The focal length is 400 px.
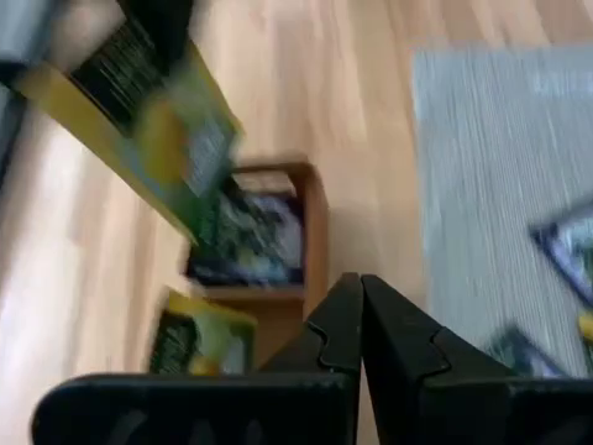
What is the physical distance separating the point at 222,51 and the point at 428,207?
0.272 metres

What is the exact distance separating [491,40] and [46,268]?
43.9 centimetres

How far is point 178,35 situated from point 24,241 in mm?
296

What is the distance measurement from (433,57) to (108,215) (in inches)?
12.73

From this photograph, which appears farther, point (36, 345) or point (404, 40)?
point (404, 40)

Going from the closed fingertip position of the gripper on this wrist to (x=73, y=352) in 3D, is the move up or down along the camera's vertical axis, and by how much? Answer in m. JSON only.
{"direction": "down", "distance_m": 0.074}

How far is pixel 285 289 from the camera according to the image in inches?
9.64

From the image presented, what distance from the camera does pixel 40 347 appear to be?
12.10 inches

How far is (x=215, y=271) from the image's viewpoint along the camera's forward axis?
248mm

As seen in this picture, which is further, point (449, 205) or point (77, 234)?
point (77, 234)

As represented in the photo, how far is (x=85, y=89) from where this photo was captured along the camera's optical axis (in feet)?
0.421

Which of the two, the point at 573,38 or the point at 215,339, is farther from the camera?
the point at 573,38

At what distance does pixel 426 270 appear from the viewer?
27.6cm

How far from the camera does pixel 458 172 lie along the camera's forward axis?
306 millimetres

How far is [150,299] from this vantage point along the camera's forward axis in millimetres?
309

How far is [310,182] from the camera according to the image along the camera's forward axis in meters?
0.267

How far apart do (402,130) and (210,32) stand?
24.5 centimetres

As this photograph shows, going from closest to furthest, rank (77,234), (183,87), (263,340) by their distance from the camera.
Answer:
(183,87) < (263,340) < (77,234)

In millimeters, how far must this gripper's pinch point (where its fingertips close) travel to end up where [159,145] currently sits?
96

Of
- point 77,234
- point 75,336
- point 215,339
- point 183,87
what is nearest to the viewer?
point 183,87

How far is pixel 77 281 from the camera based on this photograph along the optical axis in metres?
0.328

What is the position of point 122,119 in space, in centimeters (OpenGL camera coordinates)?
(-5.8, 3.5, -13.9)

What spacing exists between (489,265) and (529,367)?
7.0 centimetres

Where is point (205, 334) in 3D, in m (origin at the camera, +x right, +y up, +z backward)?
(-0.050, -0.062, -0.227)

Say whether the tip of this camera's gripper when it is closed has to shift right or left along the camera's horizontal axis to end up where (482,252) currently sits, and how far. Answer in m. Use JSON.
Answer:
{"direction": "right", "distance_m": 0.113}

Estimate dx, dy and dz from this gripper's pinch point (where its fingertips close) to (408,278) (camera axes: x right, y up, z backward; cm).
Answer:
(6.0, -2.0, -16.8)

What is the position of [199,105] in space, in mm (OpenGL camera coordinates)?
(-39, 48, -167)
